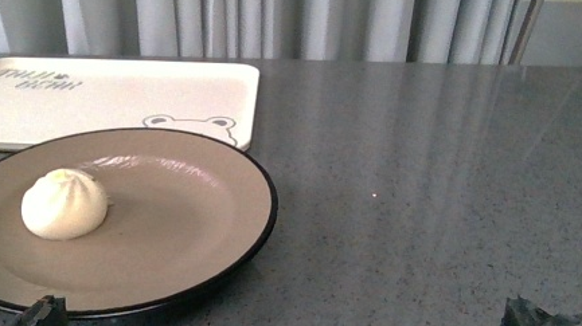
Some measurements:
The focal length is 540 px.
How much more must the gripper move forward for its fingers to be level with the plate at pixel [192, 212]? 10.1in.
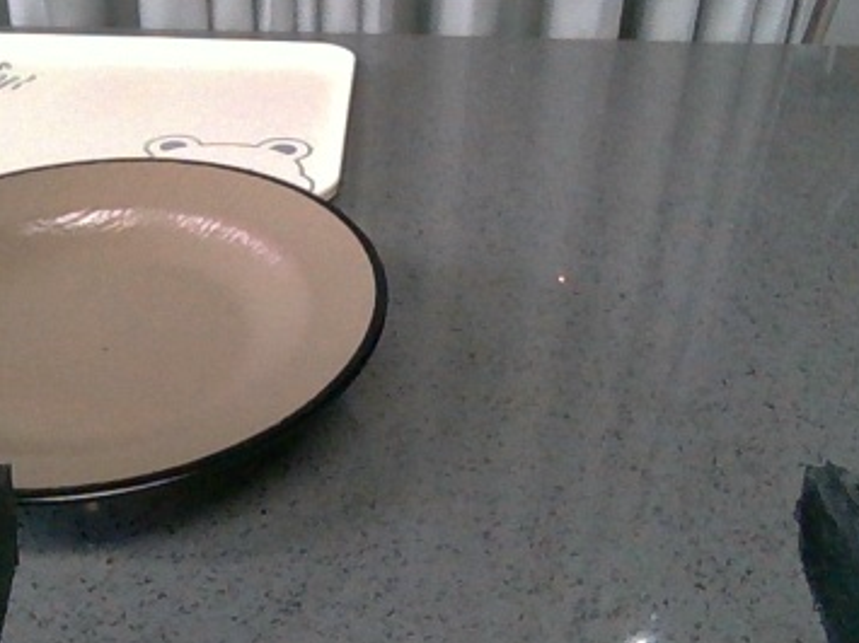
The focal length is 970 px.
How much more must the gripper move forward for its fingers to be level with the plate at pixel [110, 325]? 9.7in.
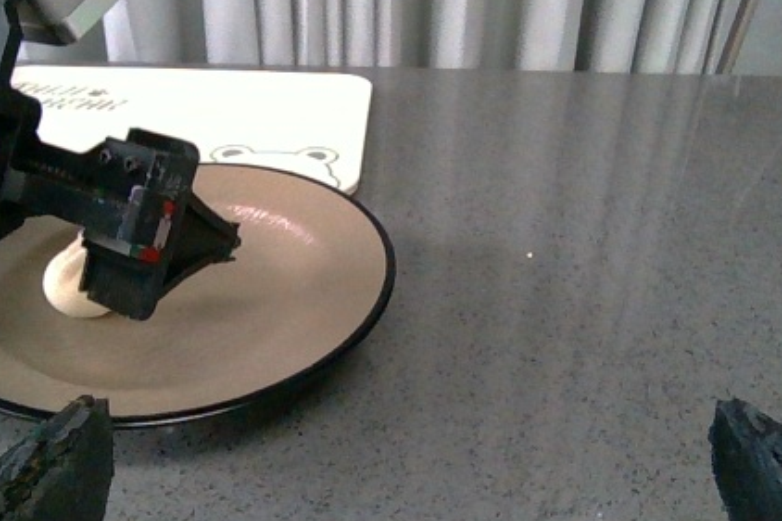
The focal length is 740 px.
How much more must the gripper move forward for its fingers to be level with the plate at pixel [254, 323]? 8.6in.
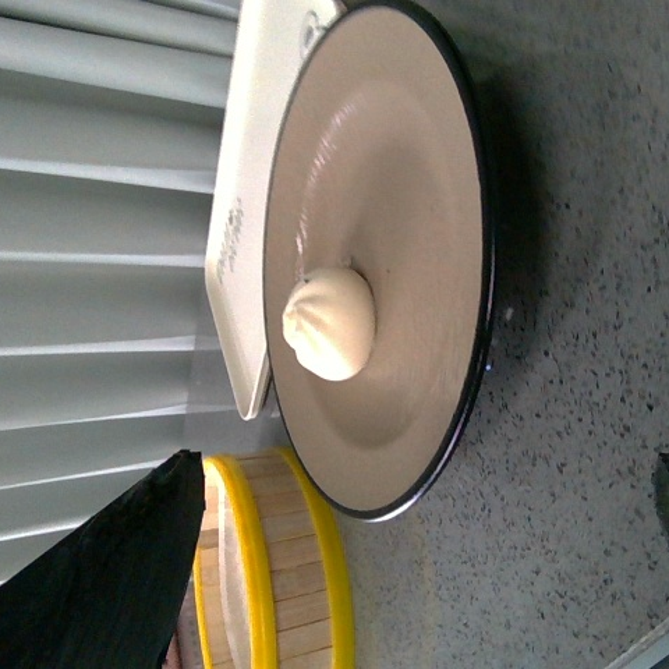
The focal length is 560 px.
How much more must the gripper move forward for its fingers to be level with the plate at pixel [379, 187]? 7.6in.
